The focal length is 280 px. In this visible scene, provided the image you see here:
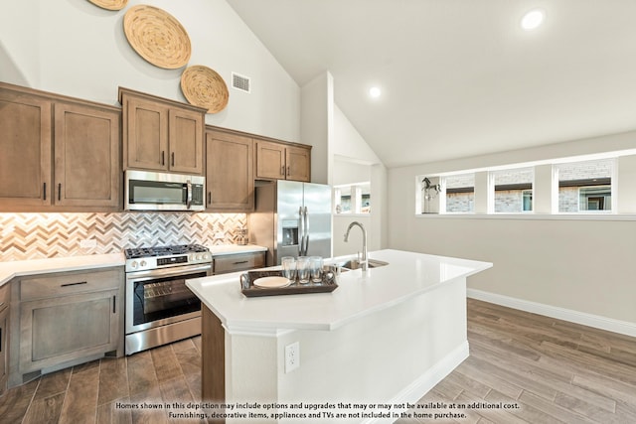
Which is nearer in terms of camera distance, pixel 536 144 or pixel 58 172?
pixel 58 172

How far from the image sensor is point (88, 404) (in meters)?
1.89

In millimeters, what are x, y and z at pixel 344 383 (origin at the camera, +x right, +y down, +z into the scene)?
(145, 946, 1517)

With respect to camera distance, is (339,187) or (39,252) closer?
(39,252)

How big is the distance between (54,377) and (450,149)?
504 centimetres

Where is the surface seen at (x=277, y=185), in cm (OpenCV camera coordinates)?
(-47, -31, 323)

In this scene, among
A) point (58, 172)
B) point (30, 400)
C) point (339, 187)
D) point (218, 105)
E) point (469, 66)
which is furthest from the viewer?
point (339, 187)

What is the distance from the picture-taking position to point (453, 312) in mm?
2354

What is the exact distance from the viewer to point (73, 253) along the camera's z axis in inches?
107

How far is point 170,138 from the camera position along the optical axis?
2.88 m

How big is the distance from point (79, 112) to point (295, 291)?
2.62 m

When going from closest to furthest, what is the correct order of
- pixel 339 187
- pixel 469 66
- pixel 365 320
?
1. pixel 365 320
2. pixel 469 66
3. pixel 339 187

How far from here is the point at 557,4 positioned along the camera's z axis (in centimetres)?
222

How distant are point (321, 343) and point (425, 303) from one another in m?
1.02

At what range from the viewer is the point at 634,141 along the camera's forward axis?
113 inches

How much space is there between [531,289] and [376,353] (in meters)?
3.08

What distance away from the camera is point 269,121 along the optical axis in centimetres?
407

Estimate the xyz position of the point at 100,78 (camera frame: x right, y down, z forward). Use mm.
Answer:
(-2225, -1364, 2824)

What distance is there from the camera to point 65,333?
2242mm

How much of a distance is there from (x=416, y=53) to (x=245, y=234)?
3064 millimetres

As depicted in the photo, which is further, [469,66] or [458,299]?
[469,66]

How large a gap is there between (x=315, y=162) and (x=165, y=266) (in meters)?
2.40

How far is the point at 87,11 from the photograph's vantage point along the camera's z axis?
278 centimetres
